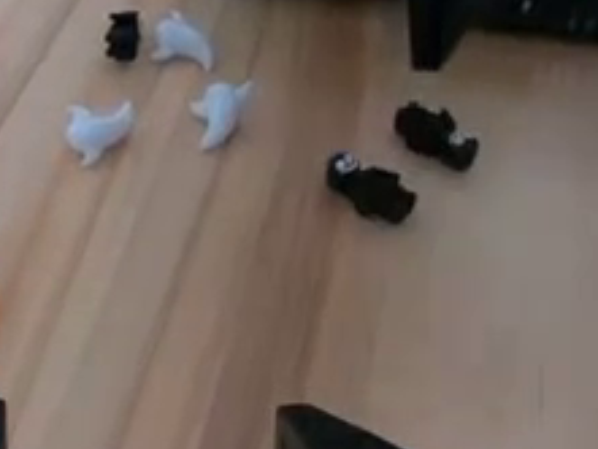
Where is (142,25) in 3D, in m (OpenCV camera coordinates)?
(-0.074, -0.093, 0.413)

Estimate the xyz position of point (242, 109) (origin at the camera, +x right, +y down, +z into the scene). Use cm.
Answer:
(-2.5, -4.8, 37.5)

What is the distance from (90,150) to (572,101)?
197mm

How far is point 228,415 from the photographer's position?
0.885 feet

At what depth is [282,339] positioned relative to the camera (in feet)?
0.960

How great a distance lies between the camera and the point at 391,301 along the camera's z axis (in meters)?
0.309

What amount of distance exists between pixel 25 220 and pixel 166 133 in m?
0.072

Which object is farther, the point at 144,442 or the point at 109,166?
the point at 109,166

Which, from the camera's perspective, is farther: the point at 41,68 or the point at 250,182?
the point at 41,68

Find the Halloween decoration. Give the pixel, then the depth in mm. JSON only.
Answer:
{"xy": [87, 133], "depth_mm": 344}

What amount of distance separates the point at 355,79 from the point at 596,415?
17.4 cm

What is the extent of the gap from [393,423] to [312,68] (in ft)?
0.586

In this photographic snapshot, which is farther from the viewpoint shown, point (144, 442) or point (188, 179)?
point (188, 179)

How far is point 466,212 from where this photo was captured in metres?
0.343

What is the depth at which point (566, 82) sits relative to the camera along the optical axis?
402mm

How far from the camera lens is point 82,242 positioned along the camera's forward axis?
12.37 inches

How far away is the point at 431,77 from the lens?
0.400 metres

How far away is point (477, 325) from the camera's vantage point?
1.001 ft
